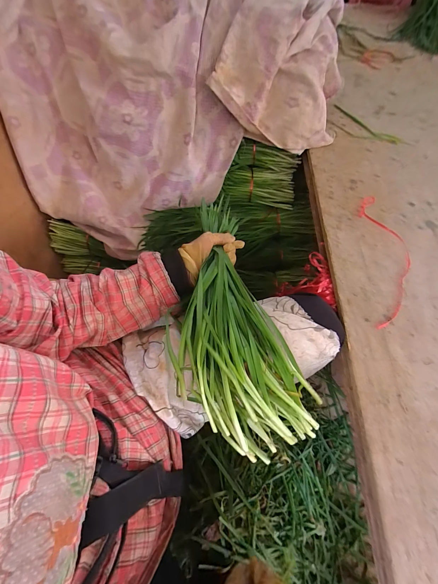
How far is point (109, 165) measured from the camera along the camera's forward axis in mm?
568

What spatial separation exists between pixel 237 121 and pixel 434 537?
2.320 ft

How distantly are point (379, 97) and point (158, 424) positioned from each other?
93.8 centimetres

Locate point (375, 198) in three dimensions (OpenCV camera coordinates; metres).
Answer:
(0.309, -0.185, 0.478)

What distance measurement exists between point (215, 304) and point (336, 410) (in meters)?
0.55

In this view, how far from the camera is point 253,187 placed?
2.076 feet

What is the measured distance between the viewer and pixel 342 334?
0.35 m

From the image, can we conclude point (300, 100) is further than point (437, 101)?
No

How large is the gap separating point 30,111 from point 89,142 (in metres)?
0.12

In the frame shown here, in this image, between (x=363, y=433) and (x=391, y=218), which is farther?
(x=391, y=218)

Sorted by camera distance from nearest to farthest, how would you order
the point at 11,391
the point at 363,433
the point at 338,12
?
the point at 11,391
the point at 363,433
the point at 338,12

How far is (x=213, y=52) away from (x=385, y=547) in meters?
0.80

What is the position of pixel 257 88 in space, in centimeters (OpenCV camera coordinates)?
(7.5, -39.6, 47.1)

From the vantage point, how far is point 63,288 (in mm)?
306

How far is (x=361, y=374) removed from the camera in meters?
0.33

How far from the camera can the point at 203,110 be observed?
50.8 cm

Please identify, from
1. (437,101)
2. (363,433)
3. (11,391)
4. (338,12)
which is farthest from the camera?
(437,101)

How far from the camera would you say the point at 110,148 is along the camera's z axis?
539 mm

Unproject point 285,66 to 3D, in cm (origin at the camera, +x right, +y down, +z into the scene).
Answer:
(13.3, -44.9, 48.2)

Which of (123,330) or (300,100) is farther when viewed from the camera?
(300,100)

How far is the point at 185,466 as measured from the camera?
18.99 inches

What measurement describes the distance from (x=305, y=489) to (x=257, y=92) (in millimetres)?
799

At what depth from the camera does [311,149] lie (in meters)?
0.55
